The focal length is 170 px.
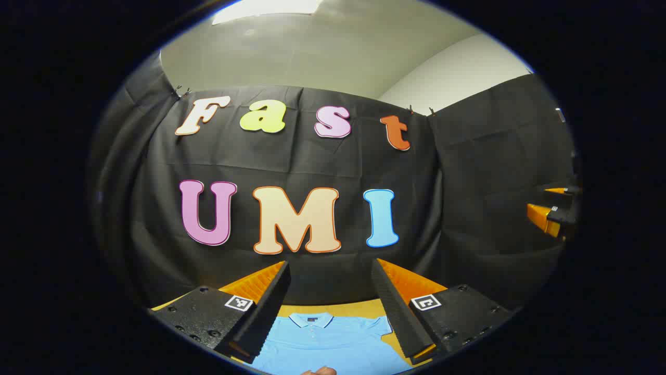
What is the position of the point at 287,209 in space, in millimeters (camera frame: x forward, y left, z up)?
(606, 170, -80)

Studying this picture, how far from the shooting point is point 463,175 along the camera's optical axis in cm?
71.2

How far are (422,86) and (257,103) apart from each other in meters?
1.600

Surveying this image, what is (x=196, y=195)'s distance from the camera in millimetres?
523

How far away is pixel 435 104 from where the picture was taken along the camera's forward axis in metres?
1.108

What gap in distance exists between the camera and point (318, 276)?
1.906 ft

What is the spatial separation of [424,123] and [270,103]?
1005mm

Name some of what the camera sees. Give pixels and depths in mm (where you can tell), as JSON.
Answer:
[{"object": "yellow table", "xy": [359, 307], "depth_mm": 542}, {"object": "light blue polo shirt", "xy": [333, 344]}]

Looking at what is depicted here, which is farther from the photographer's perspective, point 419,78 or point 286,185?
point 419,78

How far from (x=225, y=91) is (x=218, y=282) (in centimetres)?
117.7

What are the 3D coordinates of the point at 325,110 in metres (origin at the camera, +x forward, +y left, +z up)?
(0.792, 0.038, 0.484)

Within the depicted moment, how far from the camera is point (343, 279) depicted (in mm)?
596

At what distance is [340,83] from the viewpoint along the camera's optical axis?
5.991ft

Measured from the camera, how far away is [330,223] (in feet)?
2.060

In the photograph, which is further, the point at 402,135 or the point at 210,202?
the point at 402,135

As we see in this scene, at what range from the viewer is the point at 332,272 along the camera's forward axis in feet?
1.943

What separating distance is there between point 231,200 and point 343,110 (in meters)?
0.743

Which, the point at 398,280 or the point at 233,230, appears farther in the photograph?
the point at 233,230
